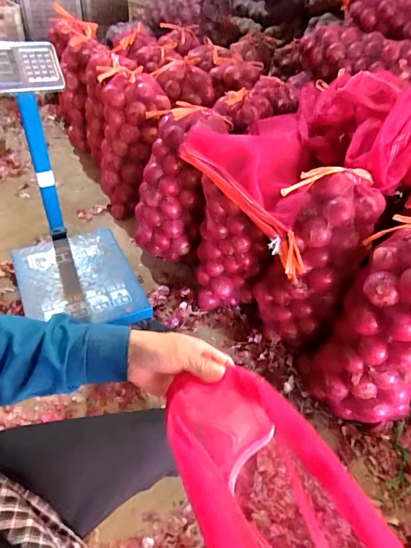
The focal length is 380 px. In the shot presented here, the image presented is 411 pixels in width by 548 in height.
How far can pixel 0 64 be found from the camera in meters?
1.245

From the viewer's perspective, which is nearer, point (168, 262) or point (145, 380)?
point (145, 380)

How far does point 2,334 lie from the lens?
0.408 metres

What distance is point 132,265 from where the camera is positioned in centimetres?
167.4

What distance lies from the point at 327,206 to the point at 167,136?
769mm

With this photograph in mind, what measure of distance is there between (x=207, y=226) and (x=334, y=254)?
48.2cm

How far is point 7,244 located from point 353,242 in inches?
58.80

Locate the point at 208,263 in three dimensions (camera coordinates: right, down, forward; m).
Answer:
(0.012, -0.039, 1.449)

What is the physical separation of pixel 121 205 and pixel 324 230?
4.210 feet

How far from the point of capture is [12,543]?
0.344 m

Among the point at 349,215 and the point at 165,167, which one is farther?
the point at 165,167

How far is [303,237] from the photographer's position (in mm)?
1056

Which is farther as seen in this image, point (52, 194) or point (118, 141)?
point (118, 141)

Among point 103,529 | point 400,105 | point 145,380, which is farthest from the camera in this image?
point 400,105

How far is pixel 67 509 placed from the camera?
501 millimetres

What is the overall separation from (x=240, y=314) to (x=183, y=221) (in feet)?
1.430

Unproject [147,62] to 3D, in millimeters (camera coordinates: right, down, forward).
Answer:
(-361, -1322, 2352)

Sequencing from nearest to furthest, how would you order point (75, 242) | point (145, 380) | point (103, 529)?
1. point (145, 380)
2. point (103, 529)
3. point (75, 242)

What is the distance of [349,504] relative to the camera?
306mm

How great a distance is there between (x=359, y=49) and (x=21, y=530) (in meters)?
2.202

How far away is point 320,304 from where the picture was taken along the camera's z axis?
1.170 m

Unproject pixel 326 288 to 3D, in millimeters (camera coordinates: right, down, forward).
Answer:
(359, 43, 1120)

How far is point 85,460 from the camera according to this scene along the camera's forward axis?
548 millimetres
